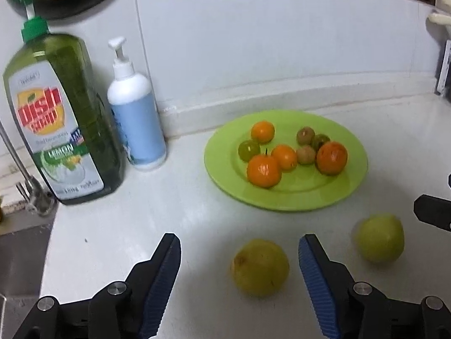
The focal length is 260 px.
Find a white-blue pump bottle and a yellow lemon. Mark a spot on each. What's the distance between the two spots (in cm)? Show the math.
White-blue pump bottle: pixel (136, 115), depth ≈ 29.5 cm
Yellow lemon: pixel (260, 268), depth ≈ 18.4 cm
Difference across the image ≈ 20.3 cm
Depth difference = 29.5 - 18.4 = 11.1 cm
Distance = sqrt(difference across the image^2 + depth difference^2) = sqrt(20.3^2 + 11.1^2) = 23.1 cm
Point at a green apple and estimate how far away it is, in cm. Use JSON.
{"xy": [380, 239], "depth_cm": 19.5}
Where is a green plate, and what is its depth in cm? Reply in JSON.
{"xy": [351, 182], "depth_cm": 28.4}
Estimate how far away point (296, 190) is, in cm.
29.6
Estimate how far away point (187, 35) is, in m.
0.34
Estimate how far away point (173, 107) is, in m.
0.40
